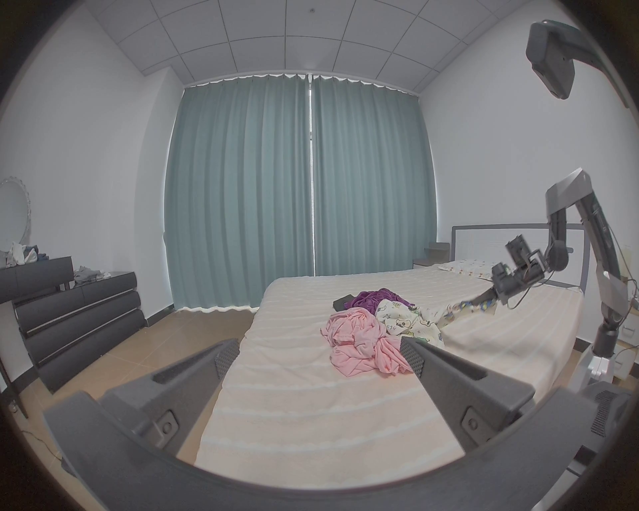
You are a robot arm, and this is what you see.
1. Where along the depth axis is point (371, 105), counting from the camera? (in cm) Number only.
170.5
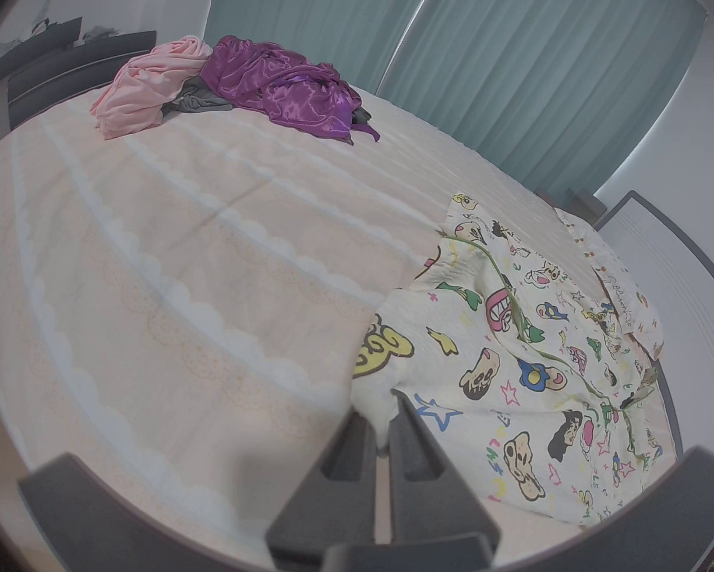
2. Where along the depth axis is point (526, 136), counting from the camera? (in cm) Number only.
99.6
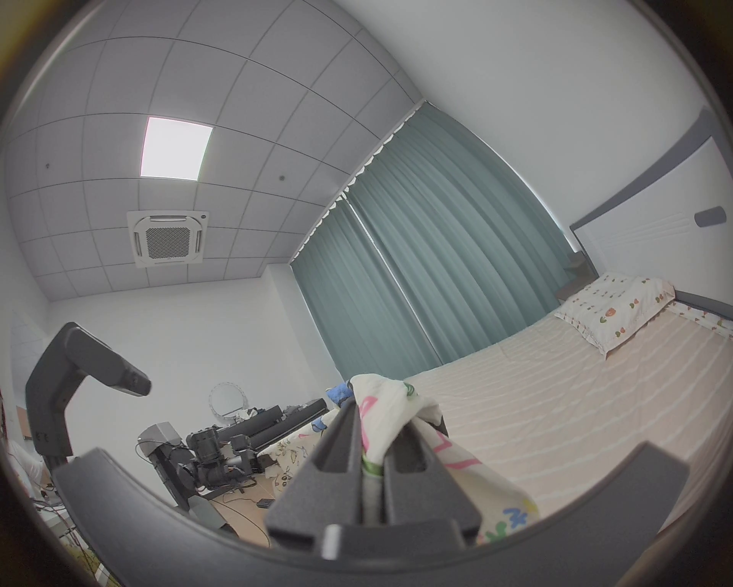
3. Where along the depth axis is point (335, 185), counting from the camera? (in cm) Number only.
245.8
